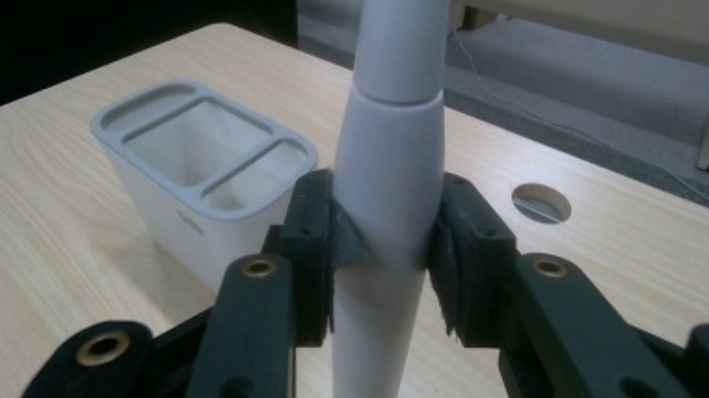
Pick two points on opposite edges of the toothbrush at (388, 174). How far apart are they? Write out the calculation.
Actual span ≈ 2.3 cm
Edges: (333, 172), (441, 176)
Span in the image = √((441 - 333)² + (176 - 172)²) = 108 px
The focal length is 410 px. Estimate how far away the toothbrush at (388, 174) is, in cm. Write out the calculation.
Depth = focal length · actual span / span in the image = 410 · 2.3 / 108 = 8.7 cm
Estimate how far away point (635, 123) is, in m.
1.589
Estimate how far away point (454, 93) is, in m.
1.745
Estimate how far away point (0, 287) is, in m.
0.298
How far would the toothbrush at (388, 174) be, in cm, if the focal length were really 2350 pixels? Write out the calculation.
Depth = focal length · actual span / span in the image = 2350 · 2.3 / 108 = 50.0 cm
